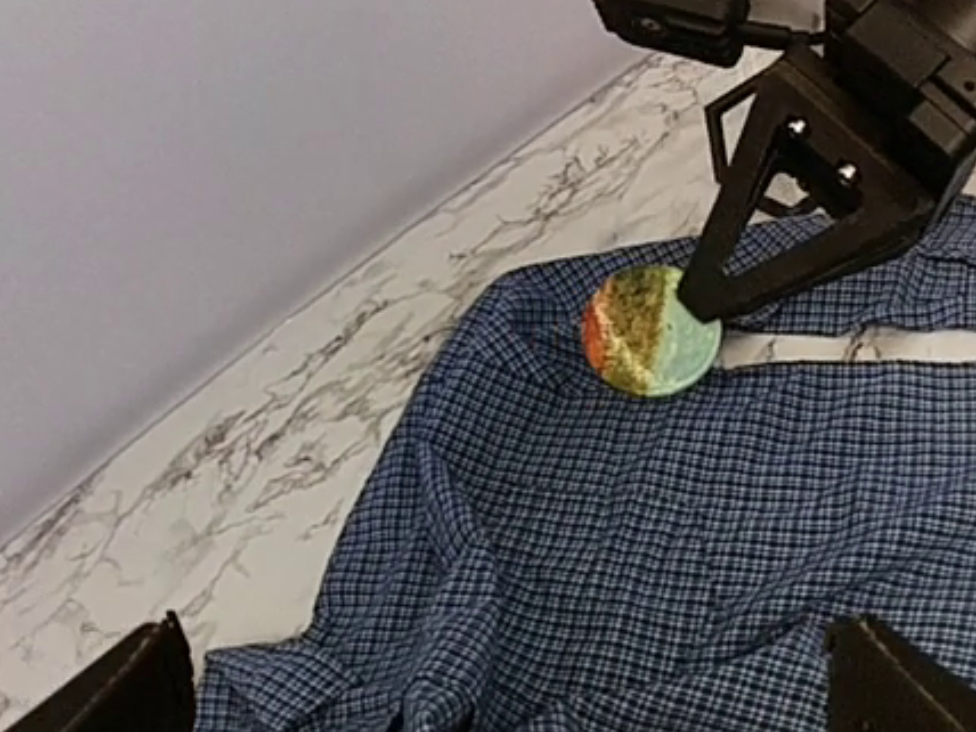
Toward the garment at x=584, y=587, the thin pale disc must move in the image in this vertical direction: down.
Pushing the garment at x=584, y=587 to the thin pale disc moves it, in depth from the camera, closer
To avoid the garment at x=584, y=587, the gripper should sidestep left.
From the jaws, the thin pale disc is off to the right as seen in the photo.
